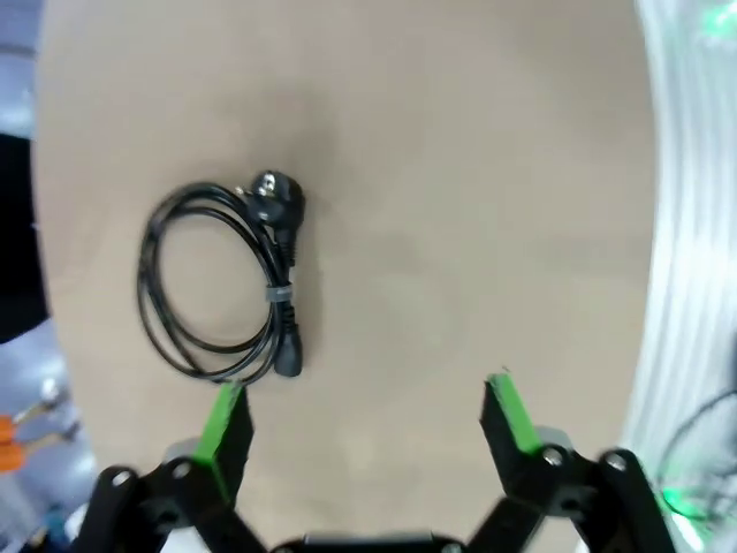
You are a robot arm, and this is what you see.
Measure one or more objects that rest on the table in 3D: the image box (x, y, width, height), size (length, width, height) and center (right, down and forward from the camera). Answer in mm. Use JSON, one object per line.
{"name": "coiled black power cable", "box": [137, 172, 168, 213], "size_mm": [178, 174, 37], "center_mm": [-131, 12, 316]}

